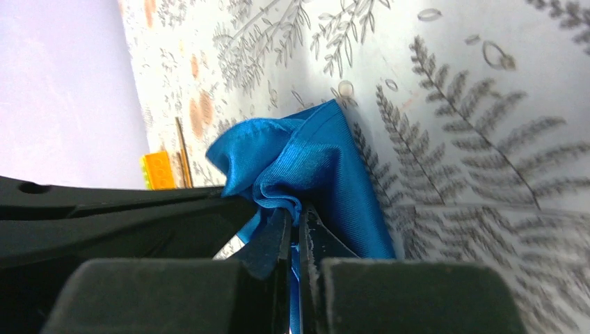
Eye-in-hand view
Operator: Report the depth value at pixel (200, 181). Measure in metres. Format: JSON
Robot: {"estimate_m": 0.332}
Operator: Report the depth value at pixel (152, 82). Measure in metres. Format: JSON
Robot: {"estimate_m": 0.442}
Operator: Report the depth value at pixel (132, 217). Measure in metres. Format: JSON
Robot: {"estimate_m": 0.109}
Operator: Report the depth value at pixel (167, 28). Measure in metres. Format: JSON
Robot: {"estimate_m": 0.312}
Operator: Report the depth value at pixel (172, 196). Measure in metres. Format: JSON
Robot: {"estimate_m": 0.122}
